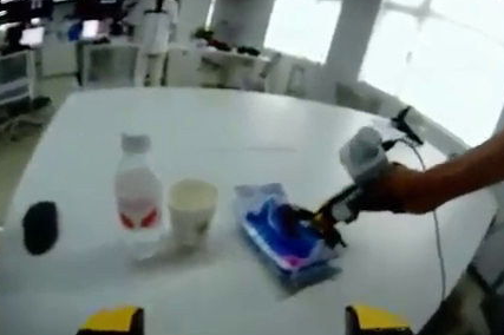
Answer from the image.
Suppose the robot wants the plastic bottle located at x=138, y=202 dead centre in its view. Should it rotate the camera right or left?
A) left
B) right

A)

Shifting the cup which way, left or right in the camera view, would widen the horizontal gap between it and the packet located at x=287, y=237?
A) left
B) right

A)

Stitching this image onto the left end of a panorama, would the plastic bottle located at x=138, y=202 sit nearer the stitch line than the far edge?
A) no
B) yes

A)

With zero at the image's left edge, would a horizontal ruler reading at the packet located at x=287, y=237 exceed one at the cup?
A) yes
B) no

A)

